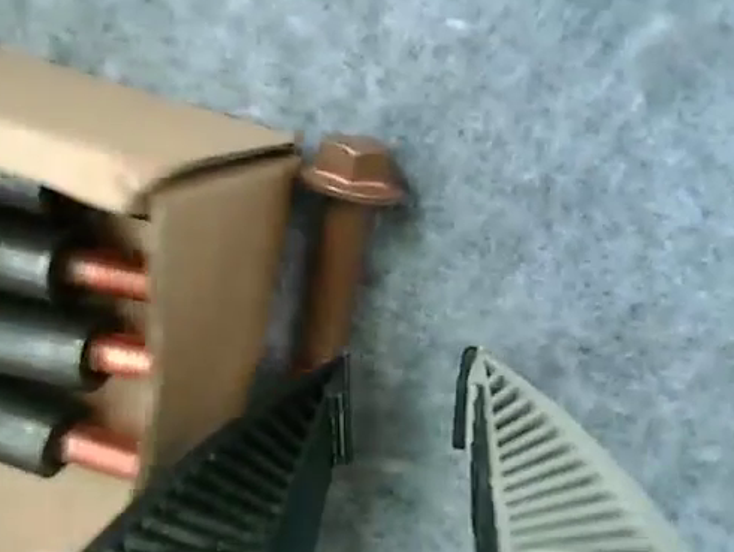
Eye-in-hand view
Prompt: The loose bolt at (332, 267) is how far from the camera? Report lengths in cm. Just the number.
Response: 13.8

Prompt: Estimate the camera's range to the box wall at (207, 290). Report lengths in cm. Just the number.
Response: 10.3

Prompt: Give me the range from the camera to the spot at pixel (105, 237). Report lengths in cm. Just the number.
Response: 15.1

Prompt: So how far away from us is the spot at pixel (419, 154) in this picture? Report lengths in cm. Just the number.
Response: 13.7

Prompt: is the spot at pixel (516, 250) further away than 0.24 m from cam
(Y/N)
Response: N

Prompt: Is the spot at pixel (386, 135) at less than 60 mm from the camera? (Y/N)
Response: N

